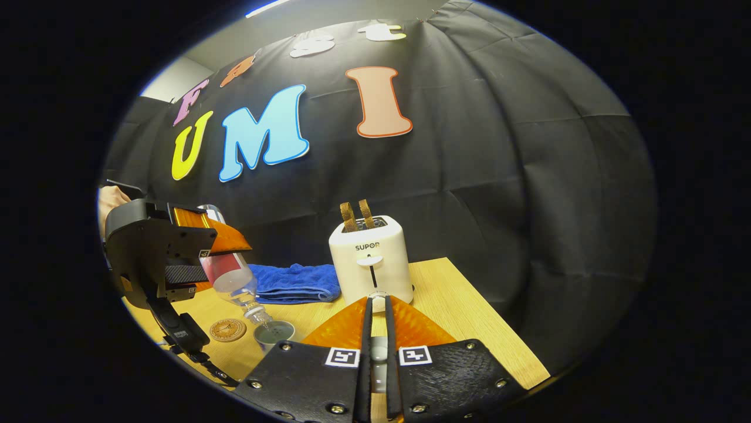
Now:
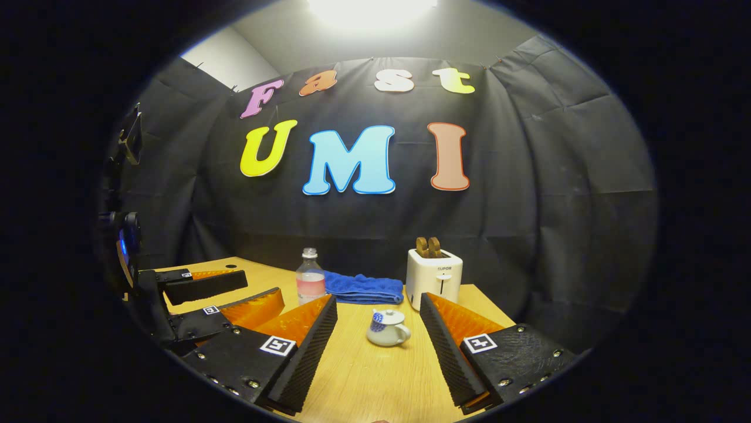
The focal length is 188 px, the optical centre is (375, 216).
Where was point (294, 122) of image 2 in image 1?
[210, 113]
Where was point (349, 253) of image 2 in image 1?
[278, 240]
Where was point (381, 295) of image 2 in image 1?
[306, 291]
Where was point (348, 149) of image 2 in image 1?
[257, 120]
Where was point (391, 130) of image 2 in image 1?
[301, 88]
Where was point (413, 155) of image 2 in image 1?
[331, 106]
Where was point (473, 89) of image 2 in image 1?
[404, 35]
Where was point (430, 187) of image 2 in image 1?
[357, 137]
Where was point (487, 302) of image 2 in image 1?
[462, 285]
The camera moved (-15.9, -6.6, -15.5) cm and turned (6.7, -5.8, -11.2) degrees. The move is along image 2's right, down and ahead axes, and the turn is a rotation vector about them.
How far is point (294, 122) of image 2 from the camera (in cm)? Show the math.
In image 1: (210, 113)
Lens distortion: too large to triangulate
Estimated depth ≈ 70.1 cm
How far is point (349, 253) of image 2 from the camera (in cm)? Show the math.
In image 1: (278, 240)
Lens distortion: too large to triangulate
Estimated depth ≈ 66.9 cm
